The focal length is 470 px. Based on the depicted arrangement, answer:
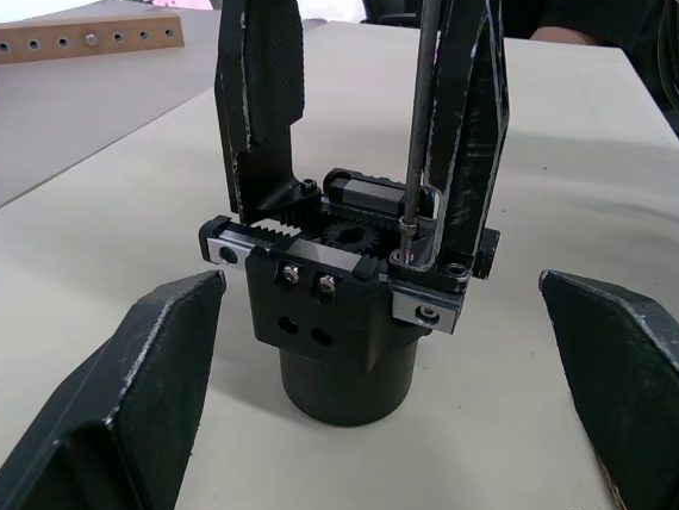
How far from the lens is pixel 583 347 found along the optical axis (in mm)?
83

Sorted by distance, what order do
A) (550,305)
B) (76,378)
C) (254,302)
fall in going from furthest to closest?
(254,302), (550,305), (76,378)

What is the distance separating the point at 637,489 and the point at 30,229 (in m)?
0.28

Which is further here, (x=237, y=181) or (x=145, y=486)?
(x=237, y=181)

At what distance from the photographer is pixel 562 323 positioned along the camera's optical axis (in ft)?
0.30

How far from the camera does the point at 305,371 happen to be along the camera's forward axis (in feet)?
0.47

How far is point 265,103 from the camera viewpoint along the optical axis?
11.6cm

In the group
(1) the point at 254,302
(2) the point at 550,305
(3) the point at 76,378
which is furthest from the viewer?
(1) the point at 254,302

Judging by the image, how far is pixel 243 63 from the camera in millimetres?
106

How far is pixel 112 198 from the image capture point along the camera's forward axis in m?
0.28

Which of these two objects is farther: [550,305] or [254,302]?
[254,302]

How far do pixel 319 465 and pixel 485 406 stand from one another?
5.9 cm

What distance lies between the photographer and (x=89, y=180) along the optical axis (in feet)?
0.96

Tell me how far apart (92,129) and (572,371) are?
1.215ft

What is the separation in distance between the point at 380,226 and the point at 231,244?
43 millimetres

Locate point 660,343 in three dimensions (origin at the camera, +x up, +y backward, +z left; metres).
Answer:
(-0.012, -0.065, -0.045)

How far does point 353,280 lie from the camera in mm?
110

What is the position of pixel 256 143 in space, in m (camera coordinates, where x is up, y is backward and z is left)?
(0.028, -0.119, 0.021)

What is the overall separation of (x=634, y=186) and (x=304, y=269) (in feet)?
0.85

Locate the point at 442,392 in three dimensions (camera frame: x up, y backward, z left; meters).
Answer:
(-0.048, -0.165, -0.036)

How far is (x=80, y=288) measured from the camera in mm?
211

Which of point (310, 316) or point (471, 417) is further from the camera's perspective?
point (471, 417)

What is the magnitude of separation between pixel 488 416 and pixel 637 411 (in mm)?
94
